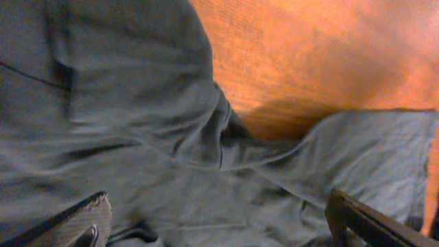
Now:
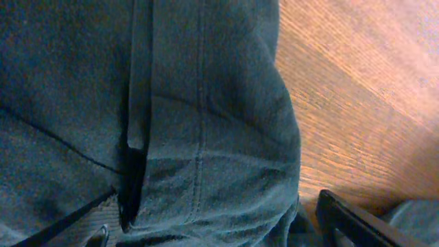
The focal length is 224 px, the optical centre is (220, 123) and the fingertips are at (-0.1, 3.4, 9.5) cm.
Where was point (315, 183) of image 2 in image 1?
[248, 98]
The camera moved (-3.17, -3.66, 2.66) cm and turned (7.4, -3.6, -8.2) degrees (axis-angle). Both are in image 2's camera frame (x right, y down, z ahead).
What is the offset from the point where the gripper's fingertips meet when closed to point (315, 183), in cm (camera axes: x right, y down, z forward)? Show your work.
In image 1: (248, 98)
Lens distortion: small
Without the rotation = (248, 98) rotated by (-7.4, 3.6, 8.2) degrees = (263, 132)
Parallax in x = 263 − 315 = -52 px
Pixels from centre = 263 − 220 = 43 px
Depth = (focal length × move right − pixels from centre × move ahead) ÷ parallax = (224 × (-3.17) − 43 × 2.66) ÷ (-52) = (-710.08 − 114.38) ÷ (-52) = -824.46 ÷ (-52) = 15.9 cm
Right of the camera = (x − centre x) × depth ÷ focal length = (315 − 220) × 15.9 ÷ 224 = 6.7 cm
Down from the camera = (y − centre y) × depth ÷ focal length = (183 − 123) × 15.9 ÷ 224 = 4.3 cm
Offset = (right, down, depth) − fingertips = (6.7, 4.3, 15.9) − (-0.1, 3.4, 9.5) = (6.8, 0.9, 6.4) cm
If I closed now, would that point be between the fingertips? no
